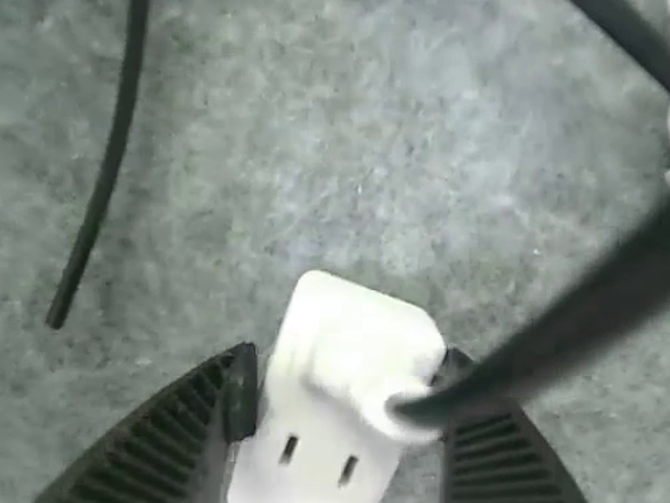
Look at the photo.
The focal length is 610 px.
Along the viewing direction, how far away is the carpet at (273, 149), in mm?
132
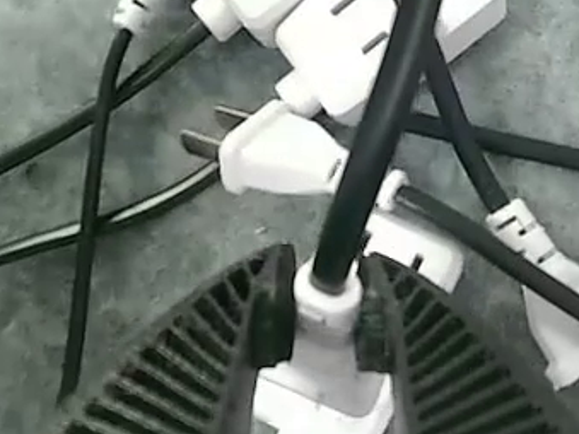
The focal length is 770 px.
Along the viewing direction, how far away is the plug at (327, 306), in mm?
122
